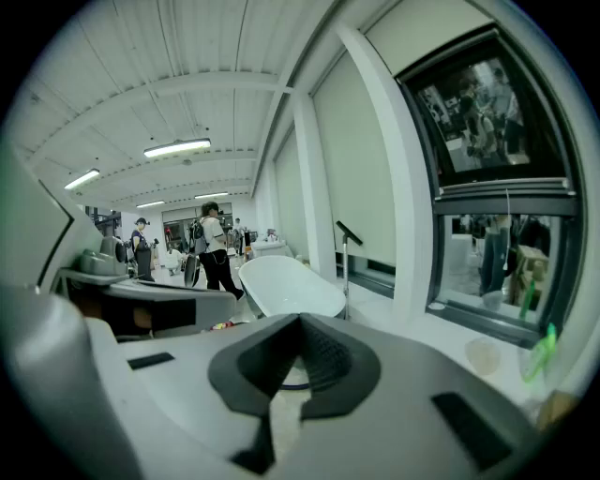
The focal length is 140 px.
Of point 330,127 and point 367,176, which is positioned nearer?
point 367,176

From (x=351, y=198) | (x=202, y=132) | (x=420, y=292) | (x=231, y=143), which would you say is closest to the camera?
(x=420, y=292)

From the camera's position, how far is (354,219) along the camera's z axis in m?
1.08

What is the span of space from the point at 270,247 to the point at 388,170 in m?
1.88

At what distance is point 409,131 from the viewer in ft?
1.50

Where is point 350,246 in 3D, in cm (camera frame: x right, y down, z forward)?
(42.4, 4.9, 117.6)

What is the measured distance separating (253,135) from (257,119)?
1.502ft

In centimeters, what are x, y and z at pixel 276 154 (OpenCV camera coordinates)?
(-50.7, -177.3, 262.2)

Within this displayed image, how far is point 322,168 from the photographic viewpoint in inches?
51.61

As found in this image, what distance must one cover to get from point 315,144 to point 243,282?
4.942ft

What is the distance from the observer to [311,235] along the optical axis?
1.42 meters

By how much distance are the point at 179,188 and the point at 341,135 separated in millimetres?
5182

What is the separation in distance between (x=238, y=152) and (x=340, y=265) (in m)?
3.12

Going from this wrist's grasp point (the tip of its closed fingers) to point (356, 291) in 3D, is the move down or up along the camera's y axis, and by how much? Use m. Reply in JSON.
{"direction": "down", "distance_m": 0.380}

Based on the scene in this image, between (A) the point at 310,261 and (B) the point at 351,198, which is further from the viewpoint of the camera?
(A) the point at 310,261

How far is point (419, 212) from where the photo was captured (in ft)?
1.58

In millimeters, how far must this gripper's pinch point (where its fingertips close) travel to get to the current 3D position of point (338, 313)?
741

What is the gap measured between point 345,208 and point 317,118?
3.563 feet

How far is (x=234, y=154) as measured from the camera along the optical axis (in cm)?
268.2

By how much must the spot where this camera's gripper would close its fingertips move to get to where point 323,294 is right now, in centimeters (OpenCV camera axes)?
(19.8, 39.7, 100.9)

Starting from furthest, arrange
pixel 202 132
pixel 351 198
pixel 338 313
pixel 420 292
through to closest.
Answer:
pixel 202 132 > pixel 351 198 > pixel 338 313 > pixel 420 292

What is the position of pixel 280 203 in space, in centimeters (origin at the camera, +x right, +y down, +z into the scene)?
(-40.7, -74.3, 281.0)

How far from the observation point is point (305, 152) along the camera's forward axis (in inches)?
50.37

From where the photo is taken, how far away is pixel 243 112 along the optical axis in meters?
1.64

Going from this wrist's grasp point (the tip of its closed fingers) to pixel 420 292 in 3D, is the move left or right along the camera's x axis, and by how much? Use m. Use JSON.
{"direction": "right", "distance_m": 0.565}

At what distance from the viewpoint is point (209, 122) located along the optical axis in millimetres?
1617

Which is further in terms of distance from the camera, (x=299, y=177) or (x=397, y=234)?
(x=299, y=177)
